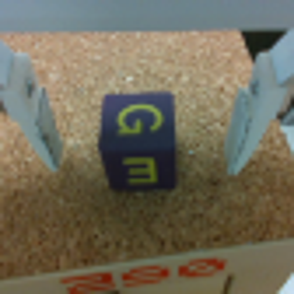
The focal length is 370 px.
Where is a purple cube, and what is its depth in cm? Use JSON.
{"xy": [145, 145], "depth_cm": 16.4}
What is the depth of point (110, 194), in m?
0.181
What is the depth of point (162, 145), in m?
0.163
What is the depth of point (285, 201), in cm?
17.4
